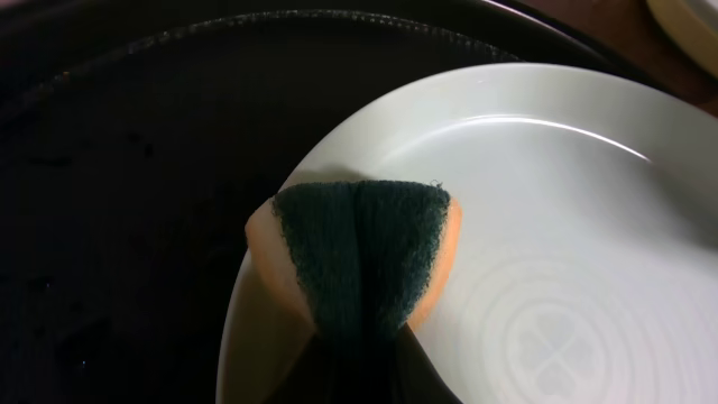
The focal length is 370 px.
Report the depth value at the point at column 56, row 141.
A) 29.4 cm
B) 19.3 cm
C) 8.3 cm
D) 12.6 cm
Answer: D
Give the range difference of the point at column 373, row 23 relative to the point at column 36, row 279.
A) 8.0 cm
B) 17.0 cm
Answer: A
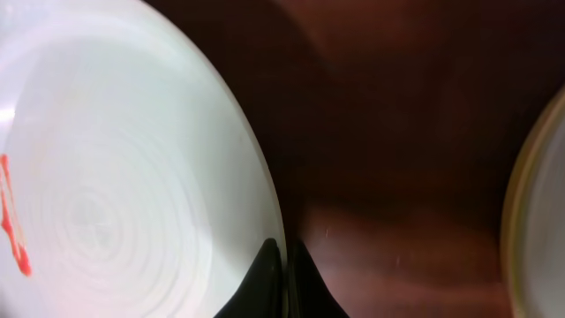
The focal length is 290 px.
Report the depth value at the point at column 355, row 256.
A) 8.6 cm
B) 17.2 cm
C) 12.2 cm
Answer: C
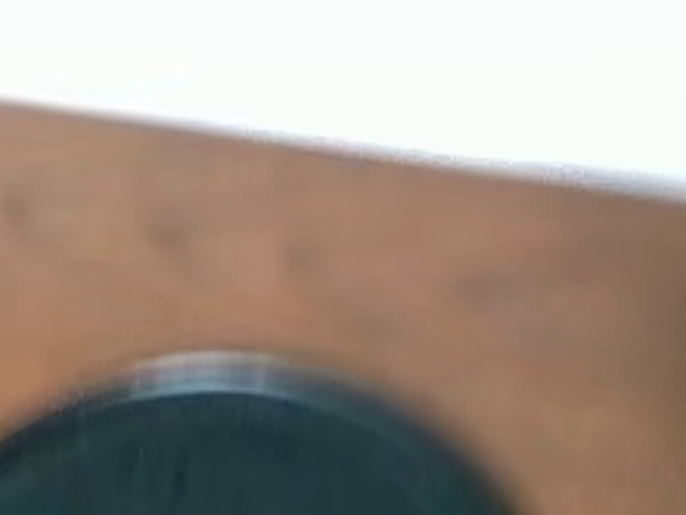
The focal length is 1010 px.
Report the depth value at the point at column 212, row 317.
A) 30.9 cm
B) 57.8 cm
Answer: B
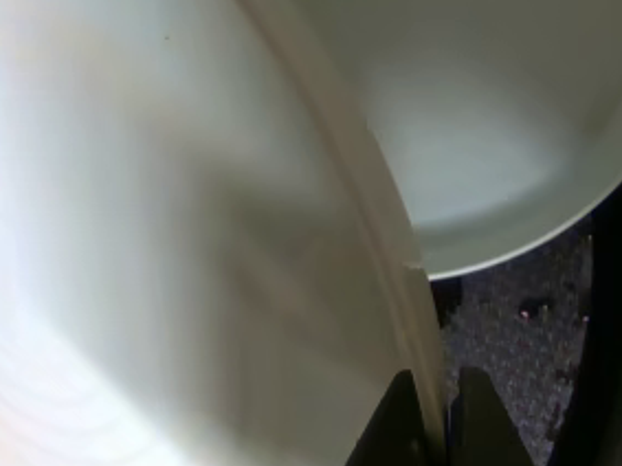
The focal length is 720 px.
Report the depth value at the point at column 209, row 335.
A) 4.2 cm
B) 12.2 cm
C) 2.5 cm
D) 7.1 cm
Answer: B
